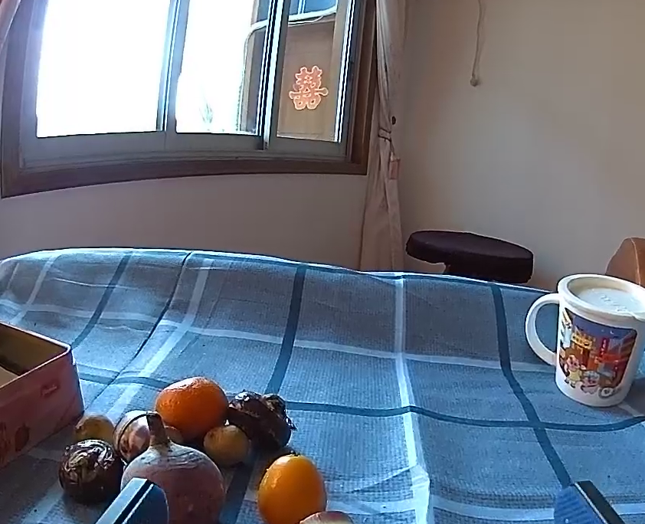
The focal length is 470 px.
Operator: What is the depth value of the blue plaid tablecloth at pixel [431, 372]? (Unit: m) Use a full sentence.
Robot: The camera is separated from the blue plaid tablecloth at pixel [431, 372] by 0.398 m.
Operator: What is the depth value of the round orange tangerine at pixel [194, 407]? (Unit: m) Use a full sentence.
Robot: The camera is separated from the round orange tangerine at pixel [194, 407] by 0.267 m.
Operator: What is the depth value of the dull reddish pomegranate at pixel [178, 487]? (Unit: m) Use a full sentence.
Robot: The camera is separated from the dull reddish pomegranate at pixel [178, 487] by 0.185 m.
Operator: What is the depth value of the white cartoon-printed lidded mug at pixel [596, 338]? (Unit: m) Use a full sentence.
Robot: The camera is separated from the white cartoon-printed lidded mug at pixel [596, 338] by 0.334 m.
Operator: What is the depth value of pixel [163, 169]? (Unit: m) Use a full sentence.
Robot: The camera is separated from pixel [163, 169] by 1.502 m.
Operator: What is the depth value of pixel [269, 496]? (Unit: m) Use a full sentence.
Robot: The camera is separated from pixel [269, 496] by 0.203 m.
